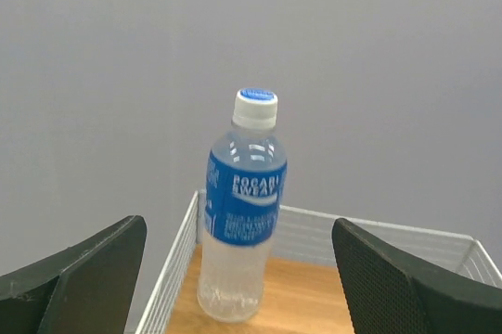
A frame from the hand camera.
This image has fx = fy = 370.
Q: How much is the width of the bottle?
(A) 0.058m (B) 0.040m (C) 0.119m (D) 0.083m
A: (A)
